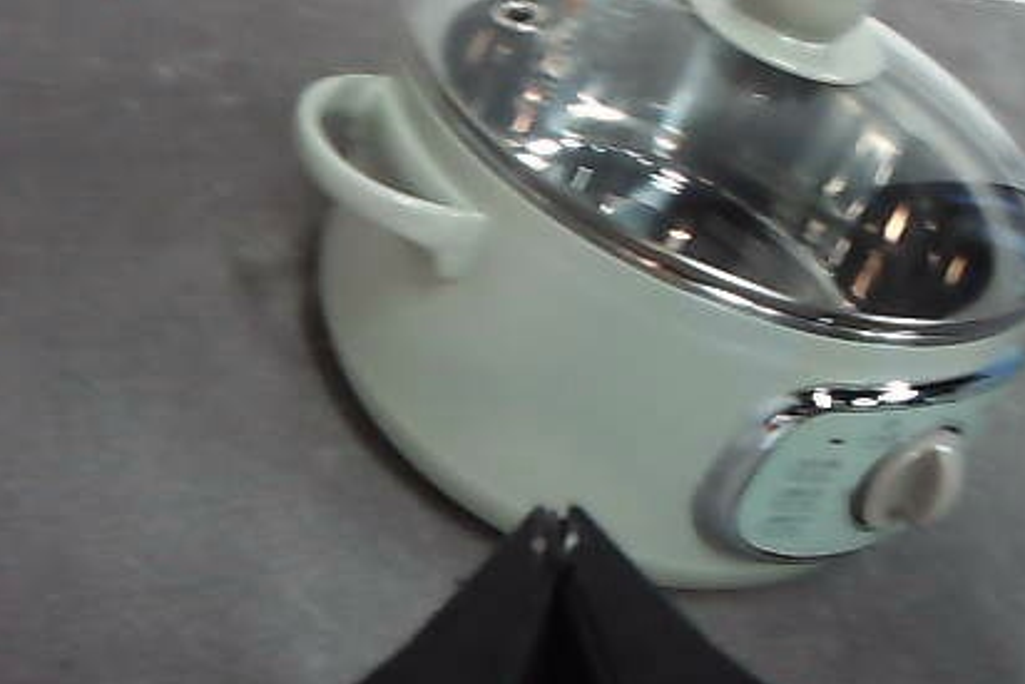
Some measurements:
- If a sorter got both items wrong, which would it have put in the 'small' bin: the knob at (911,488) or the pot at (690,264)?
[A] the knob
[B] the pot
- B
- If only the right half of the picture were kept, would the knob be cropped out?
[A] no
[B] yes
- A
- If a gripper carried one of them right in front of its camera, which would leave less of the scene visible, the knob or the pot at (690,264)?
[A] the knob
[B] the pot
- B
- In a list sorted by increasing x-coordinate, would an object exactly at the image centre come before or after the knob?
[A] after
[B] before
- B
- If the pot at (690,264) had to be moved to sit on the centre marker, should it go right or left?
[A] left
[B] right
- A
